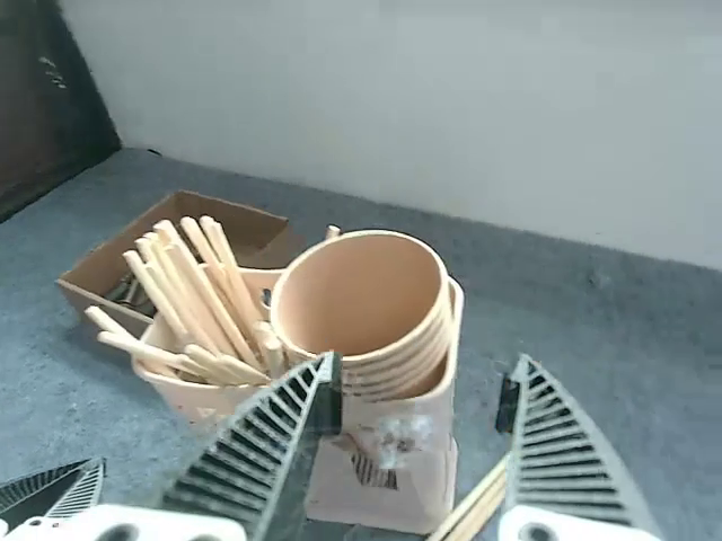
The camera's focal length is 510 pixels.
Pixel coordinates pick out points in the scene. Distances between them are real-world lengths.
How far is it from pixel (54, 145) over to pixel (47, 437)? The estimated distance from pixel (47, 437) to pixel (54, 145) is 43.5 centimeters.
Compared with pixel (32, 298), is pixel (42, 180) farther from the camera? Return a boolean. true
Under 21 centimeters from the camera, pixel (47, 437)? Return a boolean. false
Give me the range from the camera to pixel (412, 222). Pixel (412, 222) has a depth from the camera of 54.2 centimeters.
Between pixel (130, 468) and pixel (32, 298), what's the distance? Pixel (130, 468) and pixel (32, 298) sit about 24.7 centimeters from each other.
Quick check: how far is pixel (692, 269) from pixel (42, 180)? The Euclidean distance from pixel (692, 269) to pixel (42, 180) measures 75.6 centimeters.
